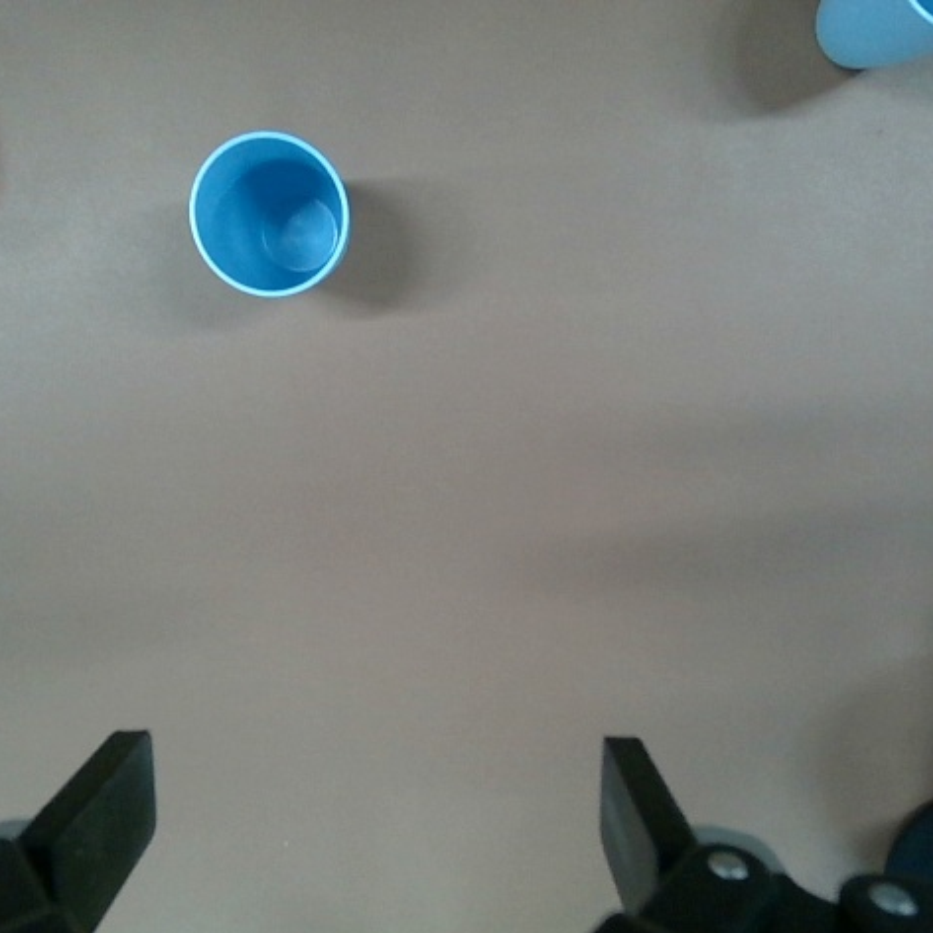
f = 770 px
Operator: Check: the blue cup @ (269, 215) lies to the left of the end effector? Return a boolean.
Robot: true
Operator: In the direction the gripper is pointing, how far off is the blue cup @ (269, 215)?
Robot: about 33 centimeters
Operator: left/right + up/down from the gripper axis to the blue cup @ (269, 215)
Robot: left: 9 centimeters / up: 18 centimeters
